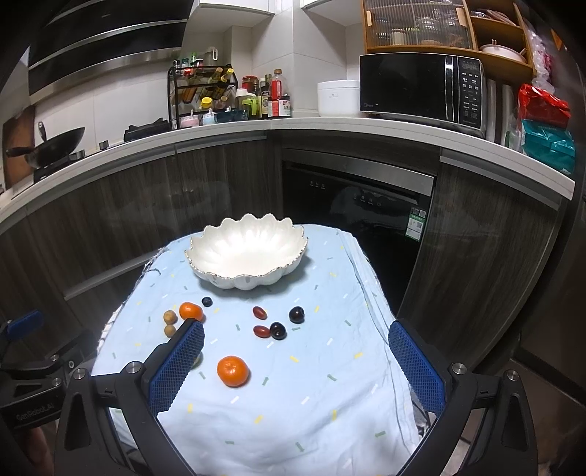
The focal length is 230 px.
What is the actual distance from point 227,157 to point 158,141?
265mm

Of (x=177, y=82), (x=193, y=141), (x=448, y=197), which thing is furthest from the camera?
(x=177, y=82)

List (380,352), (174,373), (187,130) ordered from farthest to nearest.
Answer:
(187,130) → (380,352) → (174,373)

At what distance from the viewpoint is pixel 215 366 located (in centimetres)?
30.3

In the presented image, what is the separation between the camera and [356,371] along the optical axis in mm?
288

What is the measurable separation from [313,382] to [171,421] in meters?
0.216

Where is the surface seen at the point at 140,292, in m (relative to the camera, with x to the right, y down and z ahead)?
(-0.365, 0.093, 0.433)

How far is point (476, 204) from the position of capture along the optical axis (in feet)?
1.215

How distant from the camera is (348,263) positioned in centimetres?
52.6

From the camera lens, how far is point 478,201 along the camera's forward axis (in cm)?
36.6

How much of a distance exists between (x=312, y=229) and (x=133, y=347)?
1.849 ft

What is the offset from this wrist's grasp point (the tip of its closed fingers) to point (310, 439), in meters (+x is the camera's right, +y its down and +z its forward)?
(0.016, 0.190, 0.074)

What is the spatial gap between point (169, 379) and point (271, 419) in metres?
0.230

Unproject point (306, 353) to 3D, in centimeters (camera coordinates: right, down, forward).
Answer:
(1.6, 15.8, 32.8)

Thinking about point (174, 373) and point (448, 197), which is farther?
point (448, 197)

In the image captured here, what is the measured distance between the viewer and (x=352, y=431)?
0.207 metres

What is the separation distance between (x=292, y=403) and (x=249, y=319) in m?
0.181

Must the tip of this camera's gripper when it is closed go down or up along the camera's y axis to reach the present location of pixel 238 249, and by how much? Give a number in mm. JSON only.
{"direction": "up", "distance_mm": 45}

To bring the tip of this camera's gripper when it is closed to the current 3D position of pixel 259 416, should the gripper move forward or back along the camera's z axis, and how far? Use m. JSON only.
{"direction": "forward", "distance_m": 0.105}

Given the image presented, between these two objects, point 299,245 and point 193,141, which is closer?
point 299,245

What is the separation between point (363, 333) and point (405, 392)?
5.15 inches

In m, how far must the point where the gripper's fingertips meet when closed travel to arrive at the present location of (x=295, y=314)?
0.258

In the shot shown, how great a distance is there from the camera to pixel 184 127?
77.6cm

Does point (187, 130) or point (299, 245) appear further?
point (187, 130)

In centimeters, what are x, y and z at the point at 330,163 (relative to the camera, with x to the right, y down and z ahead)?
(10.7, -28.0, 66.3)

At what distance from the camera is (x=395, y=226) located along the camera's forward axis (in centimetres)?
57.5

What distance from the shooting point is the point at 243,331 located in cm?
36.8
